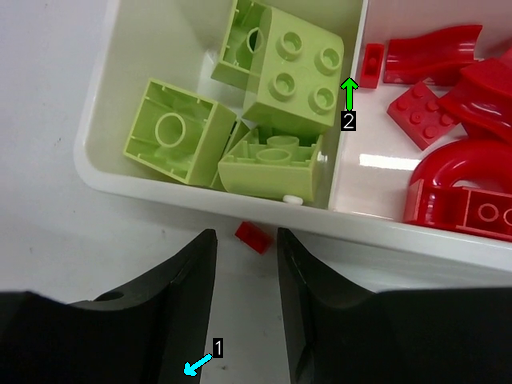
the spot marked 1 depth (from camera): 0.085 meters
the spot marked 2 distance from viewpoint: 0.117 meters
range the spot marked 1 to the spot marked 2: 0.110 meters
